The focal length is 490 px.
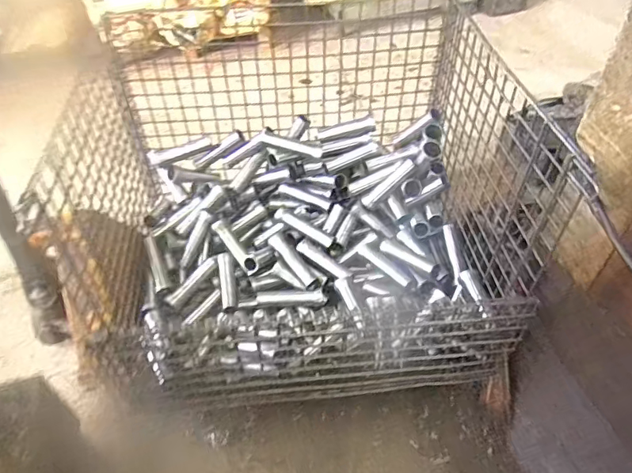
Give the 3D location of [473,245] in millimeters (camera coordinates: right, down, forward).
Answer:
(424, 24, 1345)

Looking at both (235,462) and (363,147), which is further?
(363,147)

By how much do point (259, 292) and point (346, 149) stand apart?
1.816 feet

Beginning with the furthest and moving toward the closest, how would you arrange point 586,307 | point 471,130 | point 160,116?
1. point 160,116
2. point 471,130
3. point 586,307

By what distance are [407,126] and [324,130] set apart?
0.870ft

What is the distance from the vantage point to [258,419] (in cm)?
139.0

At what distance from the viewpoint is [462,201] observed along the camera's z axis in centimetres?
137.3

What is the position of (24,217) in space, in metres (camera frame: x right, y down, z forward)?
(-0.489, -0.032, 0.820)

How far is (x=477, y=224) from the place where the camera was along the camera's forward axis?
4.285 feet

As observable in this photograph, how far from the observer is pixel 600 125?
2.873 ft

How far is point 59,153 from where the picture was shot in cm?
95.1

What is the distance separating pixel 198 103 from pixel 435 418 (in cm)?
115.0

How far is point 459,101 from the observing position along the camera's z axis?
1320 mm

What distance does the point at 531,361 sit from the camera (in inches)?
48.82

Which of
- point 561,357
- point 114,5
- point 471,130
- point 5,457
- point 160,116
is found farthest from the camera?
point 114,5

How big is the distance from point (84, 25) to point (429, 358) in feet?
7.427

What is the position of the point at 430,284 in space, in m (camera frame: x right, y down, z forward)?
(0.313, 0.131, 1.360)

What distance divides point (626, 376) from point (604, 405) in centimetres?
11.3

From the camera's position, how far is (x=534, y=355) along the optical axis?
122.6 centimetres

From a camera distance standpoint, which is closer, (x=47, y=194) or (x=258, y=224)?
(x=47, y=194)

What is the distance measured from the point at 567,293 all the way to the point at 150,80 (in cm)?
122.5

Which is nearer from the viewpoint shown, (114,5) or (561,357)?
(561,357)

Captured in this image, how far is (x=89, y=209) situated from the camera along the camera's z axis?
1082 mm
